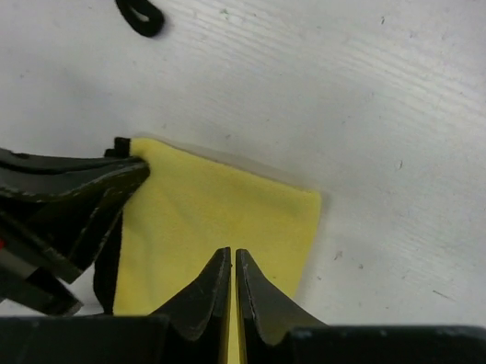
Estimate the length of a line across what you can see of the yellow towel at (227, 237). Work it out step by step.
Real span ≈ 13.4 cm
Edge pixels: (123, 226), (310, 246)
Span in pixels = sqrt((310 - 123)^2 + (246 - 226)^2) = 188 px
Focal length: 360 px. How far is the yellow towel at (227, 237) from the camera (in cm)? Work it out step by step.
Depth = focal length * real span / span in pixels = 360 * 13.4 / 188 = 25.7 cm
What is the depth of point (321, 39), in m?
0.195
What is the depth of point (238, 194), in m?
0.233
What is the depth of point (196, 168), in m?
0.236
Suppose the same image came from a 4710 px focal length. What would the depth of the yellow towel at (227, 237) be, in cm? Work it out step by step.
Depth = focal length * real span / span in pixels = 4710 * 13.4 / 188 = 335.7 cm
